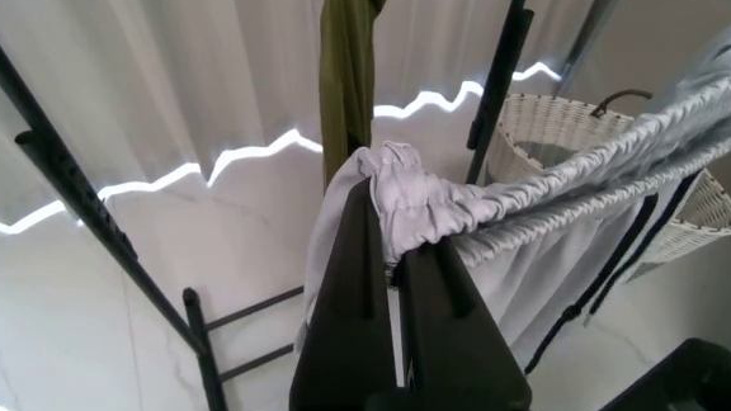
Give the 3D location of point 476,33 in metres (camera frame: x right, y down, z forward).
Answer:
(0.413, -0.643, 1.551)

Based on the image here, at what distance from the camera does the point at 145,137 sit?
4.140ft

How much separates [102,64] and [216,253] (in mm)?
600

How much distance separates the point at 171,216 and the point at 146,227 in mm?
82

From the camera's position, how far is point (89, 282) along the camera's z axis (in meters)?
1.145

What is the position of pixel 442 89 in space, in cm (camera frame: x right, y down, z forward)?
(31.2, -47.5, 169.8)

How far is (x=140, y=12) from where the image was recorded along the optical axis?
100.0cm

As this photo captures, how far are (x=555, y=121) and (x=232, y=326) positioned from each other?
98.8 centimetres

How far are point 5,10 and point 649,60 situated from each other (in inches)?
72.64

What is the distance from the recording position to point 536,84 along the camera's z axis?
1.847m

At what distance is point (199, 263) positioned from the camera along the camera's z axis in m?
1.204

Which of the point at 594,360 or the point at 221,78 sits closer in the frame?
the point at 594,360

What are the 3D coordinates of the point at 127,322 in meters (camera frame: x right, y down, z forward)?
(-0.636, 0.314, 1.079)

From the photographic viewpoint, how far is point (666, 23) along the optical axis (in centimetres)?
134.9

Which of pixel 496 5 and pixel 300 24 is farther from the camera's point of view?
pixel 496 5

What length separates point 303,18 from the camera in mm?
1204

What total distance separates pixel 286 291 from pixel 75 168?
0.716 m

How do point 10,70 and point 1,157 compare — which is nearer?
point 10,70

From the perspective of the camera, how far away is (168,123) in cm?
126.6

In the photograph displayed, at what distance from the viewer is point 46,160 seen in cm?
48.0

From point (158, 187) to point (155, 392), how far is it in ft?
2.227

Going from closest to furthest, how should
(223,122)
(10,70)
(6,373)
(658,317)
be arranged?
(10,70)
(6,373)
(658,317)
(223,122)

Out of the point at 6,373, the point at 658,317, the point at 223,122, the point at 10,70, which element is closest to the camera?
the point at 10,70
